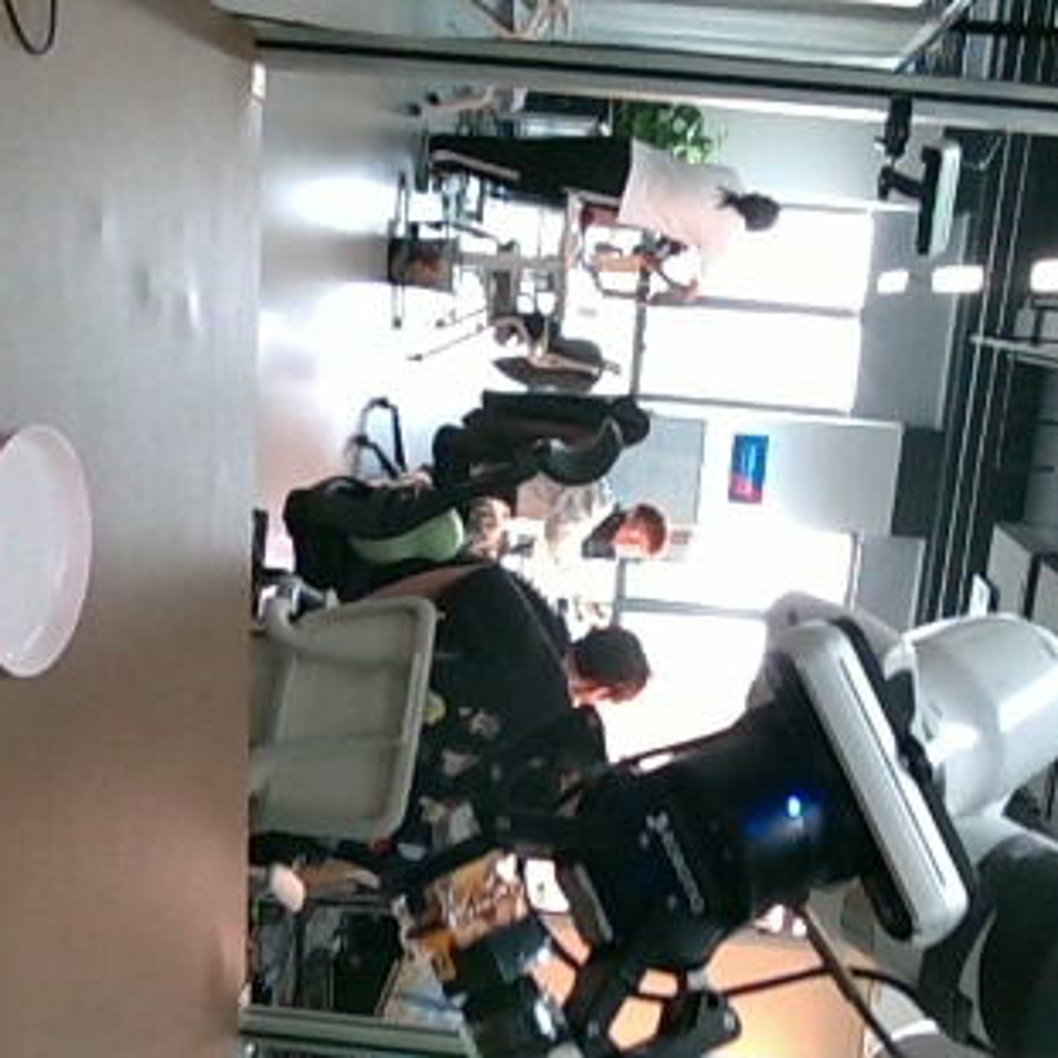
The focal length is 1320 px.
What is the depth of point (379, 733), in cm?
222.7
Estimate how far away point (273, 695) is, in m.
2.286
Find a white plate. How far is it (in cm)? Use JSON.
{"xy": [25, 532], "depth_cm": 98.1}
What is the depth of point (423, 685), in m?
2.196
